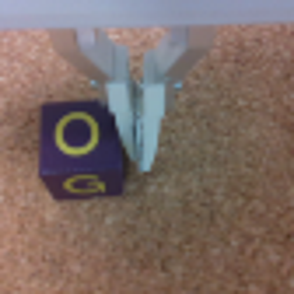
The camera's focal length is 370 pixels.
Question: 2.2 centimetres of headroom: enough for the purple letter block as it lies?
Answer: No

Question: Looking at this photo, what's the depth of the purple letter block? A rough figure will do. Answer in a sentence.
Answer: Looking through the camera, the purple letter block is about 15 centimetres away.

